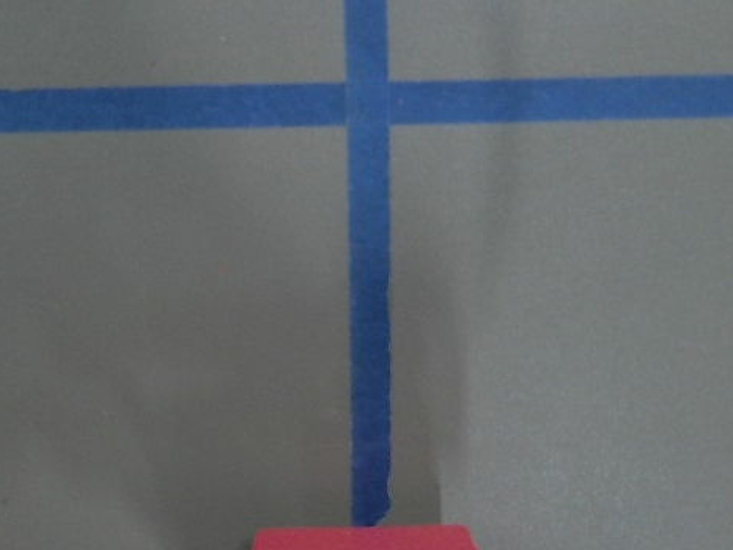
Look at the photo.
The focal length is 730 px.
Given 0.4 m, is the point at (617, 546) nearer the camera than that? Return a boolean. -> true
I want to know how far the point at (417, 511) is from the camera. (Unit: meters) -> About 0.188 m from the camera.
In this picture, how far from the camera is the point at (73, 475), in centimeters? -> About 18.1 cm.
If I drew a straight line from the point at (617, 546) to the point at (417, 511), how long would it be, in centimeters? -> The distance is about 5.2 cm.
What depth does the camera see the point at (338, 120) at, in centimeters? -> The point at (338, 120) sits about 17.4 cm away.
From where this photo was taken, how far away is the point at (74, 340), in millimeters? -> The camera is 176 mm from the point at (74, 340).
